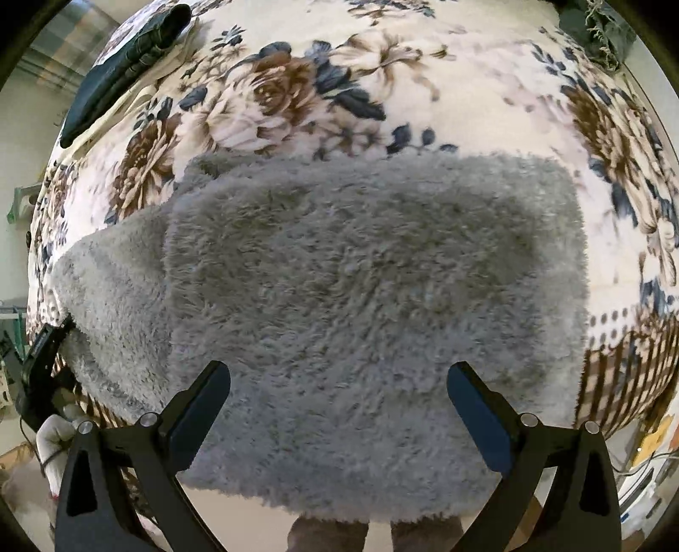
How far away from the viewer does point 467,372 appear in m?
0.087

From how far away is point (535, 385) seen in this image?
0.325 ft

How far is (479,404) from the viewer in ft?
0.239

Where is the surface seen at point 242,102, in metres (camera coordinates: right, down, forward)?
(-0.082, -0.158, 0.170)

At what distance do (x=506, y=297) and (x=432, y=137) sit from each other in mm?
124

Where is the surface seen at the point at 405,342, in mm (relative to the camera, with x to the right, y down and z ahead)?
(31, 25, 117)

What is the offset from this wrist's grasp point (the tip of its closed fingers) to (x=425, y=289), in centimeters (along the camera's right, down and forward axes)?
(3.8, -3.6, -1.5)

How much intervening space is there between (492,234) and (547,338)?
0.202 ft

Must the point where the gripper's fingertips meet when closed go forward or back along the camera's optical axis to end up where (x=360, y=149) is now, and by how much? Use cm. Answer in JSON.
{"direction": "forward", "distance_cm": 3.8}

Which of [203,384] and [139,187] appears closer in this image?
[203,384]

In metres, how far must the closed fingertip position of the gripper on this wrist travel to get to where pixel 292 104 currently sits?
0.192

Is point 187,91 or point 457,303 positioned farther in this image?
point 187,91

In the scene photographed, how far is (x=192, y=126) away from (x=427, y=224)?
0.736 ft

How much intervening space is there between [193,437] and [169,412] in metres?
0.012

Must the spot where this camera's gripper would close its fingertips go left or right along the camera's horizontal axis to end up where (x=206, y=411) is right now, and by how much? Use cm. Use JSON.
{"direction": "left", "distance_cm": 4.9}

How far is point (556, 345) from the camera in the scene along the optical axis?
98 millimetres

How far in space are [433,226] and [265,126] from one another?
6.01 inches

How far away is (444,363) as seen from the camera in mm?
112

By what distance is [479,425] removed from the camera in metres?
0.070

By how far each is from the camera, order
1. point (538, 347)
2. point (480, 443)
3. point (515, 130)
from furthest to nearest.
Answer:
point (515, 130), point (538, 347), point (480, 443)

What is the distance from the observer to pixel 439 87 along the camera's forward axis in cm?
15.5

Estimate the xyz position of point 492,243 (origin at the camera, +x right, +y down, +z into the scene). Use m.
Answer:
(0.075, -0.022, 0.110)

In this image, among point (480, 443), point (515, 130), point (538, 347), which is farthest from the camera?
point (515, 130)

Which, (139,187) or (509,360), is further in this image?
(139,187)

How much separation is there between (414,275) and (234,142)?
16.9cm

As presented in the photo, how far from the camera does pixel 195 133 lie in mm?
179

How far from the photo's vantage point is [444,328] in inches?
4.48
